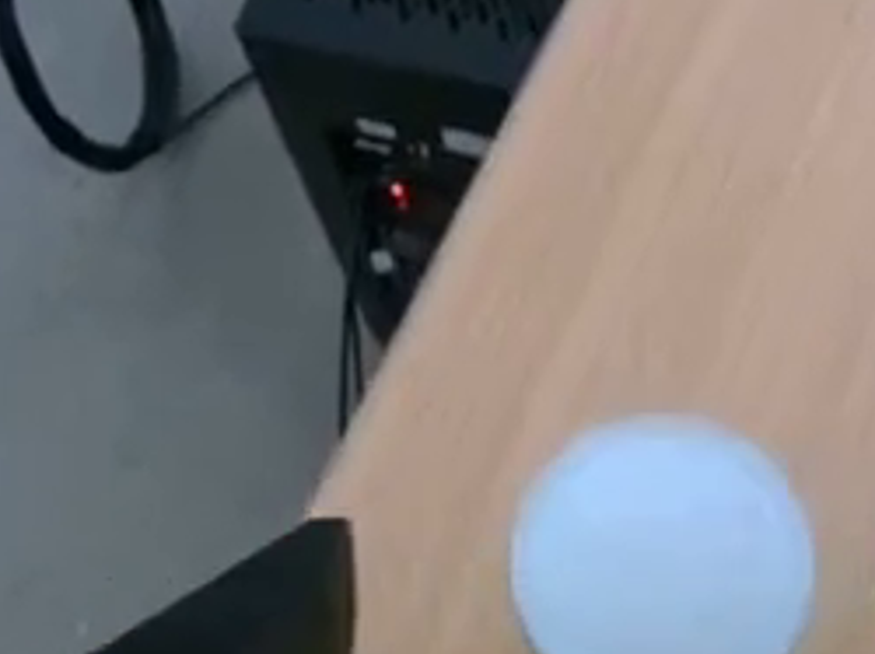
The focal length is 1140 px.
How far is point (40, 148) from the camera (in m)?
1.262
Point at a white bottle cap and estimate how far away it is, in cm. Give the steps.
Pixel: (663, 564)
Endpoints: (512, 568), (813, 568)
Size in the image = 813 − 512 = 301 px
True size ≈ 2.5 cm
Depth = focal length × true size ÷ size in the image = 1140 × 2.5 ÷ 301 = 9.5 cm
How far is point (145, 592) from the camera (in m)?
1.116
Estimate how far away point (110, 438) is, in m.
1.163
